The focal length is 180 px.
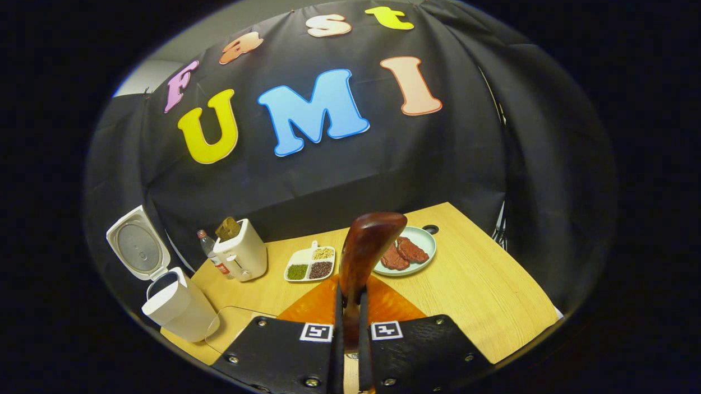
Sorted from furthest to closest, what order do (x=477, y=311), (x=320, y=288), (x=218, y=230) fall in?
(x=218, y=230)
(x=477, y=311)
(x=320, y=288)

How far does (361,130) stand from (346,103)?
127 millimetres

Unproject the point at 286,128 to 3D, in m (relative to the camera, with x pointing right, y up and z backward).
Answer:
(-0.230, 0.282, -0.575)

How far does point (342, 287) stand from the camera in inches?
4.21

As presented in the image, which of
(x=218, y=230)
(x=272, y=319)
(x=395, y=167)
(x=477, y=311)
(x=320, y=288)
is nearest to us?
(x=272, y=319)

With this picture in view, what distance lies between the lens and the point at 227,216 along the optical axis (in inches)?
25.96

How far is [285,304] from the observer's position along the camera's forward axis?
14.64 inches

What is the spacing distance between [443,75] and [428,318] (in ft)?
2.66

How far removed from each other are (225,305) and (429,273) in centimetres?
61.2

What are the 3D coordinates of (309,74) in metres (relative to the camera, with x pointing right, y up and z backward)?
(-0.148, 0.514, -0.501)

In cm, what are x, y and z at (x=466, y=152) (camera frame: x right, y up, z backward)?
(45.9, 20.0, -58.6)

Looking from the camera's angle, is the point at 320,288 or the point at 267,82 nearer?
the point at 320,288

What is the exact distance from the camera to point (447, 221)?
549 millimetres

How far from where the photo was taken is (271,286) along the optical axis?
0.45 meters

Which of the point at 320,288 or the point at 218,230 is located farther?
the point at 218,230

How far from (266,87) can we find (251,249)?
65.9 cm

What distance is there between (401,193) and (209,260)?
987 millimetres

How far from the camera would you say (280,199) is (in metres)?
0.66

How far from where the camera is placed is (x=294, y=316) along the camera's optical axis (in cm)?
7.6

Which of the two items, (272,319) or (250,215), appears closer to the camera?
(272,319)

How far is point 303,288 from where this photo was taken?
42.5cm

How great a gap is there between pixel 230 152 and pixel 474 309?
91.8cm

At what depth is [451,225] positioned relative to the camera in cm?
52.1
